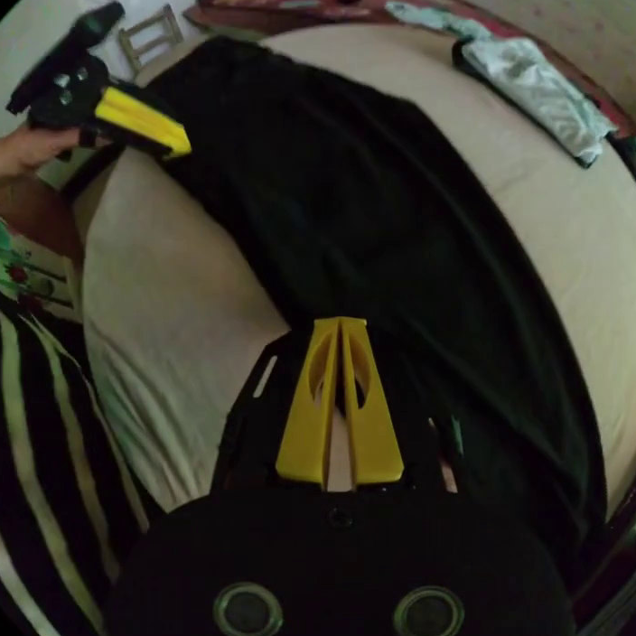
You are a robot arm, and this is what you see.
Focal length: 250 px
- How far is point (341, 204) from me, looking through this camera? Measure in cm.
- 21.2 cm
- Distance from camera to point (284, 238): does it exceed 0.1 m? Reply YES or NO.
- YES
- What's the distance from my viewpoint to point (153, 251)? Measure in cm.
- 22.5 cm
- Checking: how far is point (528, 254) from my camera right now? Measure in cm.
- 20.3 cm
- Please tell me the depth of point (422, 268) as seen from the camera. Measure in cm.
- 20.0 cm
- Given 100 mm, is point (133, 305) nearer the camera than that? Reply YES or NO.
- NO
